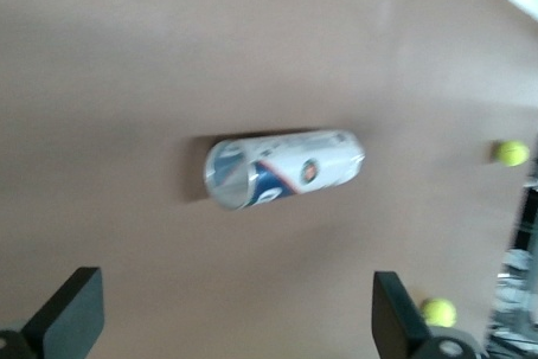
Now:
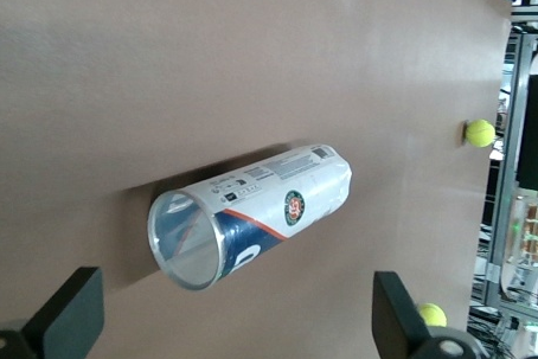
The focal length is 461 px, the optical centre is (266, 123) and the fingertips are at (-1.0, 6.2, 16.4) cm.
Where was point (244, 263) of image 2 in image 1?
[266, 200]
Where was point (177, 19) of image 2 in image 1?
[242, 23]
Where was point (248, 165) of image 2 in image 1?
[284, 135]
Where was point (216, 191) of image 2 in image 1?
[257, 147]
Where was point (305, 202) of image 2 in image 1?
[318, 169]
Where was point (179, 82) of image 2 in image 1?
[241, 68]
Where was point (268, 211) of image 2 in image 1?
[289, 169]
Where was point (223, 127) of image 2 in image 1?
[269, 106]
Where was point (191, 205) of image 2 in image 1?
[238, 154]
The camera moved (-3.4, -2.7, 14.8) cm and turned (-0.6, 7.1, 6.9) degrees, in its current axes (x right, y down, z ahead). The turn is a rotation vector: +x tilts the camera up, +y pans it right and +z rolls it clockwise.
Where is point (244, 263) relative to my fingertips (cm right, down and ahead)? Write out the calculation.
Same point in image 1: (266, 200)
Lens distortion: small
Corrected for the turn = (266, 200) rotated by (0.6, -7.1, -6.9) degrees = (218, 198)
Parallax in y = 198 - 263 = -65 px
Pixels from centre = 198 - 123 = 75 px
Depth = (focal length * move down - pixels from centre * move ahead) / parallax = (461 * (-2.7) - 75 * 14.8) / (-65) = (-1244.7 - 1110) / (-65) = -2354.7 / (-65) = 36.2 cm
Right of the camera = (x - centre x) * depth / focal length = (244 - 266) * 36.2 / 461 = -1.7 cm
Down from the camera = (y - centre y) * depth / focal length = (263 - 123) * 36.2 / 461 = 11.0 cm
From the fingertips = (right, down, depth) - fingertips = (-1.7, 11.0, 36.2) - (-1.0, 6.2, 16.4) = (-0.7, 4.8, 19.8) cm
Would closing now pinch that exact spot? no
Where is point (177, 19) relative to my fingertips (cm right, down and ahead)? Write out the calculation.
Same point in image 1: (242, 23)
Lens distortion: small
Corrected for the turn = (242, 23) rotated by (0.6, -7.1, -6.9) degrees = (172, 23)
Parallax in x = 172 - 177 = -5 px, too small to triangulate
Depth ≈ 35.2 cm
Right of the camera = (x - centre x) * depth / focal length = (177 - 266) * 35.2 / 461 = -6.8 cm
Down from the camera = (y - centre y) * depth / focal length = (19 - 123) * 35.2 / 461 = -7.9 cm
From the fingertips = (right, down, depth) - fingertips = (-6.8, -7.9, 35.2) - (-1.0, 6.2, 16.4) = (-5.8, -14.1, 18.8) cm
Would closing now pinch that exact spot? no
